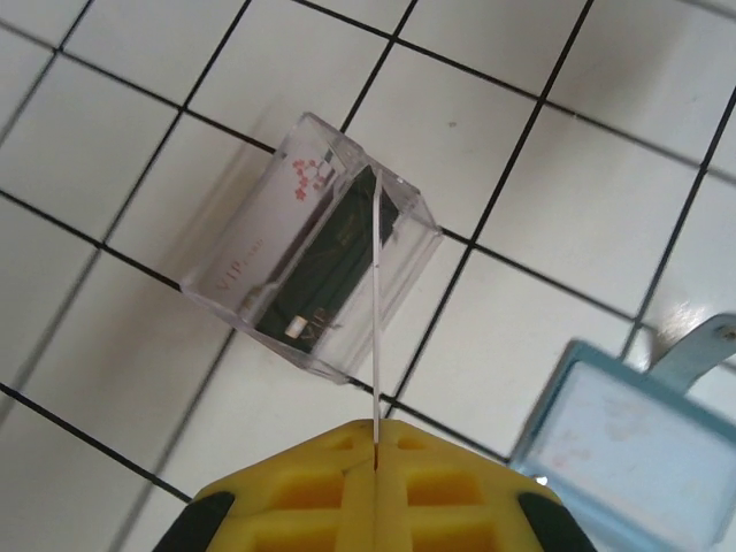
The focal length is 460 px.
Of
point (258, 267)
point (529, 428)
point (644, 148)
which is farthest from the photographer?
point (644, 148)

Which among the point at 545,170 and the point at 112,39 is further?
the point at 112,39

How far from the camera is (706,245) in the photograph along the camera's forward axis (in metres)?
0.25

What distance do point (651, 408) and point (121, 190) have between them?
12.99 inches

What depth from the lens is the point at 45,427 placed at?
26.1 cm

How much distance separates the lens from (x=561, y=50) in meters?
0.28

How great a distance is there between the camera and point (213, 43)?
29.5 centimetres

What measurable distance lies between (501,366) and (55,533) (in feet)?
0.87

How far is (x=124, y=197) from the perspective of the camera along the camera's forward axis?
28.1 cm

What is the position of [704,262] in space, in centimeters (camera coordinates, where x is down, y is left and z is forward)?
(-0.9, -18.9, 25.2)

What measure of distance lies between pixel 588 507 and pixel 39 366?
31.6 centimetres

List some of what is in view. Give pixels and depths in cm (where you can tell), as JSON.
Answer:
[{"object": "clear box", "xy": [405, 276]}, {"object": "dark card", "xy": [330, 270], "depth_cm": 23.1}, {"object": "pale card", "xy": [270, 217], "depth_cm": 21.6}]

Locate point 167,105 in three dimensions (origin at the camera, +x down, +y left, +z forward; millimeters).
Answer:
(-111, 127, 290)

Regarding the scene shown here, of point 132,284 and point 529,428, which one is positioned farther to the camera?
point 132,284

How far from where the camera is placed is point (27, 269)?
0.28 m

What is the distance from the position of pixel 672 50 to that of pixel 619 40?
0.103ft

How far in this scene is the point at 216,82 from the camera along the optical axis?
0.952 feet

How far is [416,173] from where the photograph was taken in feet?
0.89
